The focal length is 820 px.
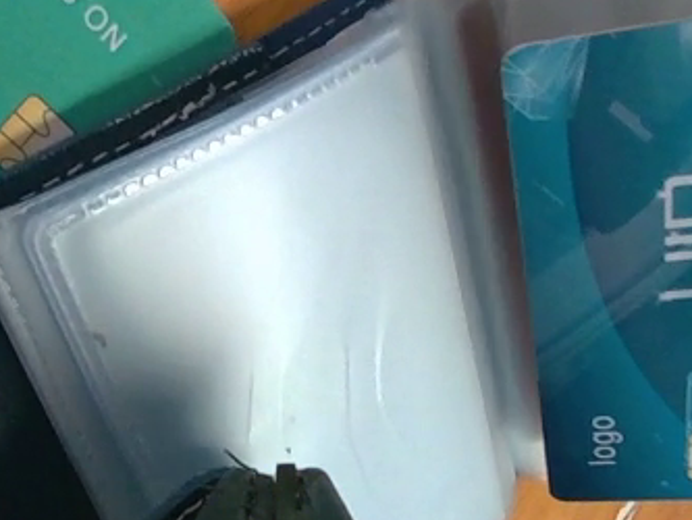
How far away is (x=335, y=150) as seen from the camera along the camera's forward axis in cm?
10.2

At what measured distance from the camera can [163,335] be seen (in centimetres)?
9.4

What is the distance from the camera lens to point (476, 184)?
0.124m

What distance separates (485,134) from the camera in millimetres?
122

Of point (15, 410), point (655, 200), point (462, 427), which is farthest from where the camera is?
point (462, 427)

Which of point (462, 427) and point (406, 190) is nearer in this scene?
point (406, 190)

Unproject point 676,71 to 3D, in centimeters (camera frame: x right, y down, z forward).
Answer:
(4.0, -2.3, 10.3)

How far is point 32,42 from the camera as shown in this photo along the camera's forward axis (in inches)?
3.30

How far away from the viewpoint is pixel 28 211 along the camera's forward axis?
8.1 cm

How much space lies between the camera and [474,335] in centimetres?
13.2

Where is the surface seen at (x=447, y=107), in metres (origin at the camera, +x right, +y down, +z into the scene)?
(0.014, -0.022, 0.116)

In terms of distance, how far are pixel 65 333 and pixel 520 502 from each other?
0.392 ft

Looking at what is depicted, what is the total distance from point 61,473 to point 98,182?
36mm

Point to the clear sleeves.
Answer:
(277,273)

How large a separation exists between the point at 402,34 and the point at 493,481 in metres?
0.081

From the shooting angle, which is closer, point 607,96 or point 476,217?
point 607,96

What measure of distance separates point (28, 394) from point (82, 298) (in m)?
0.014

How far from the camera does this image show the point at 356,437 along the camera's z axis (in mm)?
120
